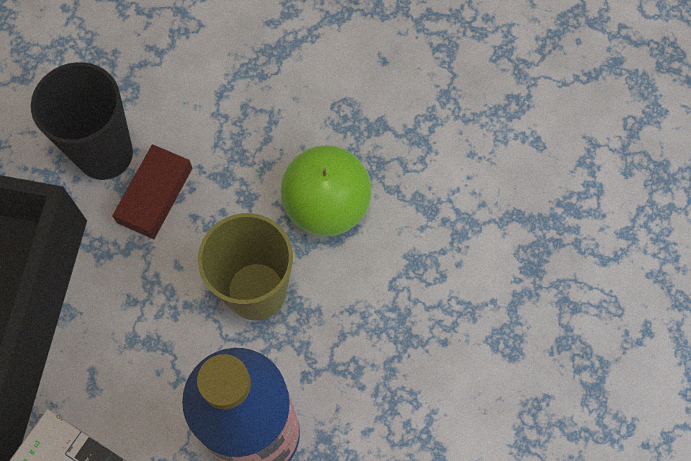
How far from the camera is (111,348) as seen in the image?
0.838 metres

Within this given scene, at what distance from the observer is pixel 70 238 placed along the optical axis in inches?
33.13

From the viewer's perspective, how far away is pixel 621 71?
91.2 cm

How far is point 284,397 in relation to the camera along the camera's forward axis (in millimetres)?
677

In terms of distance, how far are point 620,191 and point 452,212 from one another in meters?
0.139

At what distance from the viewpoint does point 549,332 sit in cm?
83.7

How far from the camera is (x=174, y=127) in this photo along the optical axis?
900 millimetres

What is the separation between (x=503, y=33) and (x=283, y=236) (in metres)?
0.293

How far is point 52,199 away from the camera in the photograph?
0.800 meters

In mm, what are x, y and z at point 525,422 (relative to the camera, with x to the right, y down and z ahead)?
(137, 146, 815)

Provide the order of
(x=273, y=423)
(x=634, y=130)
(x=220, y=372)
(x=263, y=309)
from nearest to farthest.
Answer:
(x=220, y=372) → (x=273, y=423) → (x=263, y=309) → (x=634, y=130)

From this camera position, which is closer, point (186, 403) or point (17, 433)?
point (186, 403)

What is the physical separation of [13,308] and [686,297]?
0.513 m

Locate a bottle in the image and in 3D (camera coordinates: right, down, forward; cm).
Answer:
(241, 408), at (-6.2, 10.6, 64.1)

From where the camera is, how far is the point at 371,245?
863 millimetres

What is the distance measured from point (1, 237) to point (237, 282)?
197 millimetres

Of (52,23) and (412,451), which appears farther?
(52,23)

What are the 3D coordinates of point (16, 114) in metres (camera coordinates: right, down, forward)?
(-0.278, -0.098, 0.907)
